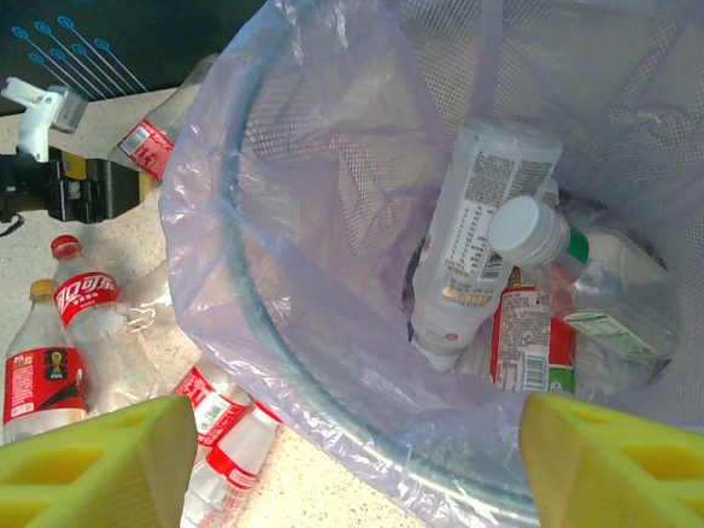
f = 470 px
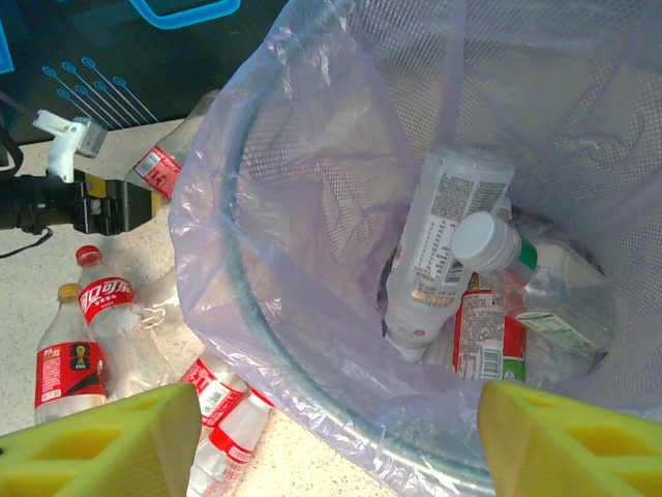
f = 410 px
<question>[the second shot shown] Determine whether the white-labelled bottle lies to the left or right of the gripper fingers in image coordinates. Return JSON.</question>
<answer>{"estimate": "left"}</answer>
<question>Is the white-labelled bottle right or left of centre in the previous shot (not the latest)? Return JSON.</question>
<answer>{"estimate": "left"}</answer>
